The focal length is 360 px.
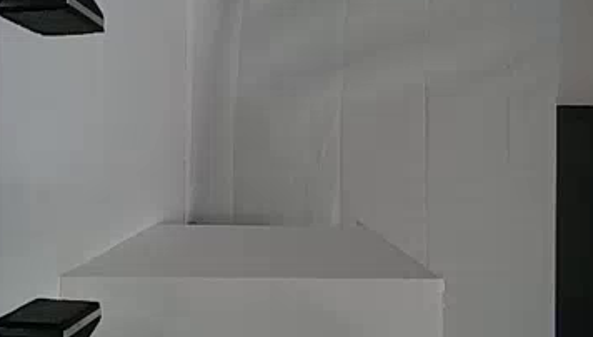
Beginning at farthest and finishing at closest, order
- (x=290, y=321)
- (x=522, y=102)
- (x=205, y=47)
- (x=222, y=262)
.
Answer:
(x=522, y=102)
(x=205, y=47)
(x=222, y=262)
(x=290, y=321)

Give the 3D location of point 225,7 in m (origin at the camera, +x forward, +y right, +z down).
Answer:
(0.948, -0.190, -0.431)

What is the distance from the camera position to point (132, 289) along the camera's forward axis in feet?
1.207

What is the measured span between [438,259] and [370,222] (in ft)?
0.691

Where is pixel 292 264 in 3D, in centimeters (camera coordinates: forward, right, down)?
(42.9, -0.6, 11.4)

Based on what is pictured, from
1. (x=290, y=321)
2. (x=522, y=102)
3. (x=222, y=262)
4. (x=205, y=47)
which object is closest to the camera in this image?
(x=290, y=321)

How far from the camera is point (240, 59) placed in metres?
0.953

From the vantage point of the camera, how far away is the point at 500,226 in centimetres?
100.9

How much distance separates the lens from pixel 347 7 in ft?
3.206

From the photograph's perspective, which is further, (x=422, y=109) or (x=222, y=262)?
(x=422, y=109)

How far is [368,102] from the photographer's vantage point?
3.221 ft

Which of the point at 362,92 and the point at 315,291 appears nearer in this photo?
the point at 315,291

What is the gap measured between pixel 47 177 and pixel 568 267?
1253 millimetres

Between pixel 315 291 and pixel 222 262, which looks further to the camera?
pixel 222 262

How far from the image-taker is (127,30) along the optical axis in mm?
557

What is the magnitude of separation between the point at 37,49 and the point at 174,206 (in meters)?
0.509

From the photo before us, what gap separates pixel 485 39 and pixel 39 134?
107.0cm

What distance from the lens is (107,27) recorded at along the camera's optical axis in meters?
0.488

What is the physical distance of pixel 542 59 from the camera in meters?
1.021

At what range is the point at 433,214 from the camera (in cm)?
99.5

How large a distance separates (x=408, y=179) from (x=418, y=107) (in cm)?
19.6

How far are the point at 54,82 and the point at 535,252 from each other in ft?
3.818

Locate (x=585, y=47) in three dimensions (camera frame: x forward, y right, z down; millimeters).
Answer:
(1087, 839, -352)
